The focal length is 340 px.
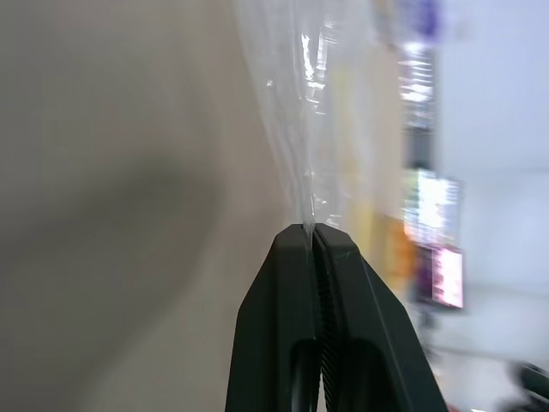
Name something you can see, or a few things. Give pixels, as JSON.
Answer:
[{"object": "bag", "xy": [316, 103]}, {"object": "beige counter", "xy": [111, 215]}]

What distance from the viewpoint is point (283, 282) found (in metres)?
0.067

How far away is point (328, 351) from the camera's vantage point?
63mm

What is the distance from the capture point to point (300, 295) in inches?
2.54

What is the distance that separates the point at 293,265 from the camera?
7.2cm

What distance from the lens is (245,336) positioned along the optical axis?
0.062 metres

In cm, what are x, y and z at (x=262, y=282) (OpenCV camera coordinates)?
(-0.3, 1.6, 7.2)

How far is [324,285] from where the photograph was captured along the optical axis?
6.8 centimetres

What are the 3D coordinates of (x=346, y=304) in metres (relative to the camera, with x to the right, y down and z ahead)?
(0.013, 0.018, 0.062)

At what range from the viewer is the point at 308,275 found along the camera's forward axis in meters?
0.069

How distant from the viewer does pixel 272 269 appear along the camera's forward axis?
0.241ft
